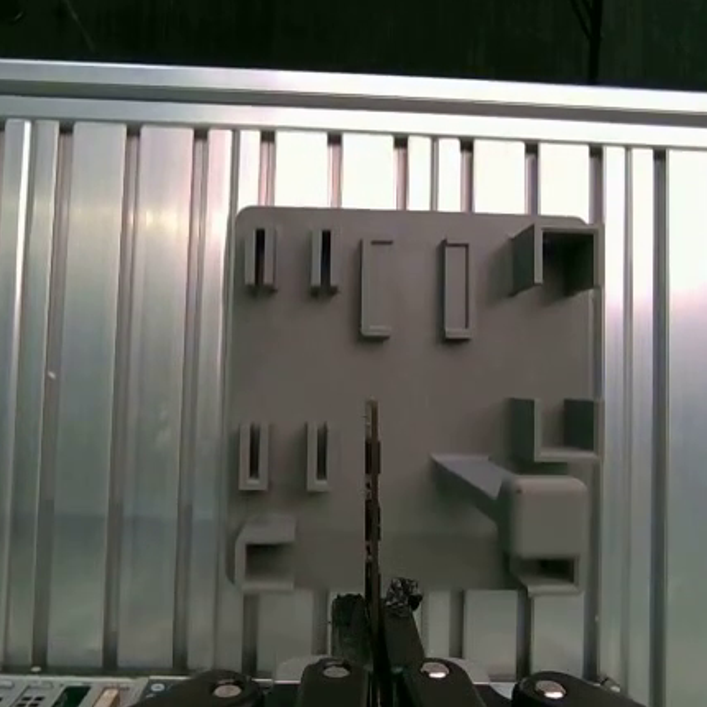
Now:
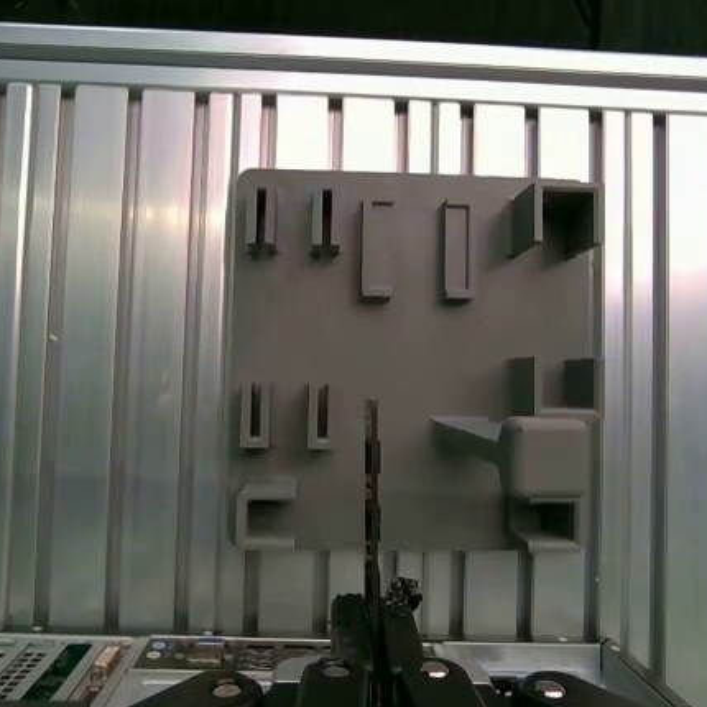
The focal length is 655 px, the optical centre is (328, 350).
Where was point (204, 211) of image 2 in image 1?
[203, 245]
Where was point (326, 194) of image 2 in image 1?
[325, 234]
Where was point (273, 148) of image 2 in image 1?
[272, 182]
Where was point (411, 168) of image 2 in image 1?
[411, 204]
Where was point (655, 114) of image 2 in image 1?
[655, 149]
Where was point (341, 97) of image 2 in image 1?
[340, 133]
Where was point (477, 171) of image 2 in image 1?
[477, 208]
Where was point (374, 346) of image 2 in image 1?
[373, 384]
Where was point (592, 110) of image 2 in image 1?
[593, 146]
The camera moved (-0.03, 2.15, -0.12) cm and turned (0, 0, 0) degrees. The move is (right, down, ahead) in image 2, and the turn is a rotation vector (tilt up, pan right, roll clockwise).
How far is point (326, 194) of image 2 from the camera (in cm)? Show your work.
Same point in image 1: (325, 234)
Lens distortion: small
With the camera's turn undone = (325, 234) rotated by (0, 0, 0) degrees = (325, 234)
Disparity in y = 234 - 194 = 40 px
Pixels from centre = 234 - 350 = -116 px
Depth = (focal length * move down - pixels from centre * move ahead) / disparity = (655 * 2.15 - (-116) * (-0.12)) / 40 = (1408.25 - 13.92) / 40 = 1394.33 / 40 = 34.9 cm
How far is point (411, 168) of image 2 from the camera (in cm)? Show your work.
Same point in image 1: (411, 204)
Lens distortion: small
With the camera's turn undone = (411, 204) rotated by (0, 0, 0) degrees = (411, 204)
Disparity in y = 204 - 168 = 36 px
Pixels from centre = 204 - 350 = -146 px
Depth = (focal length * move down - pixels from centre * move ahead) / disparity = (655 * 2.15 - (-146) * (-0.12)) / 36 = (1408.25 - 17.52) / 36 = 1390.73 / 36 = 38.6 cm
